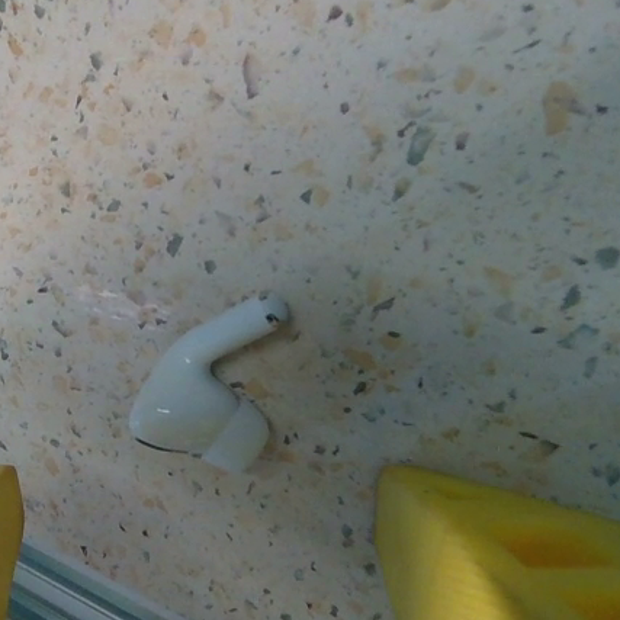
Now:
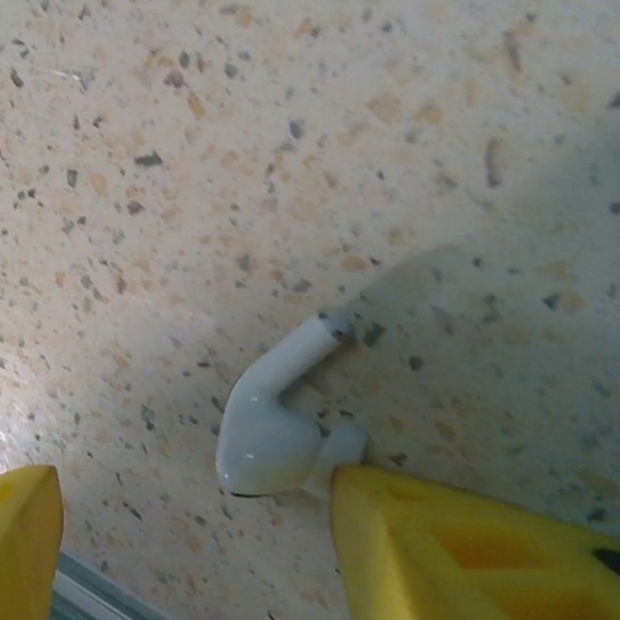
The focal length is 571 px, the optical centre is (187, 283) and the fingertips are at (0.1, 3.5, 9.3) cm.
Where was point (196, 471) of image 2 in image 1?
[47, 397]
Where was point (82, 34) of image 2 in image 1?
out of view
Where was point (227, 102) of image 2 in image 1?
[39, 41]
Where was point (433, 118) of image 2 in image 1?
[199, 40]
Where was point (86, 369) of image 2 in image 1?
out of view
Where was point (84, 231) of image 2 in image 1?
out of view
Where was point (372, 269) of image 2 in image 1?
[167, 183]
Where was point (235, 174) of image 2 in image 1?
[52, 108]
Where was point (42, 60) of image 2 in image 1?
out of view
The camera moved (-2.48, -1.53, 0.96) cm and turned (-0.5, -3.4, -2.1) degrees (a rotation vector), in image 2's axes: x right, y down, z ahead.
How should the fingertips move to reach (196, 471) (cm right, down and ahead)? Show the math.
In image 1: (47, 397)
Lens distortion: small
With the camera's turn undone = (47, 397) rotated by (0.5, 3.4, 2.1) degrees = (79, 386)
Disparity in x = 79 - 196 = -117 px
Pixels from centre = 79 - 187 = -108 px
Depth = (focal length * move right - pixels from centre * move ahead) / disparity = (571 * (-2.48) - (-108) * 0.96) / (-117) = (-1416.08 - (-103.68)) / (-117) = -1312.4 / (-117) = 11.2 cm
Right of the camera = (x - centre x) * depth / focal length = (196 - 187) * 11.2 / 571 = 0.2 cm
Down from the camera = (y - centre y) * depth / focal length = (471 - 283) * 11.2 / 571 = 3.7 cm
From the fingertips = (right, down, depth) - fingertips = (0.2, 3.7, 11.2) - (0.1, 3.5, 9.3) = (0.1, 0.2, 1.9) cm
Would closing now pinch that exact spot? no
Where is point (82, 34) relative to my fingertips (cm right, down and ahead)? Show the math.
In image 1: out of view, so can't triangulate
Depth by eye: about 10.1 cm
Right of the camera = (x - centre x) * depth / focal length = (82 - 187) * 10.1 / 571 = -1.9 cm
Down from the camera = (y - centre y) * depth / focal length = (34 - 283) * 10.1 / 571 = -4.4 cm
From the fingertips = (right, down, depth) - fingertips = (-1.9, -4.4, 10.1) - (0.1, 3.5, 9.3) = (-2.0, -7.9, 0.8) cm
Would closing now pinch that exact spot? no
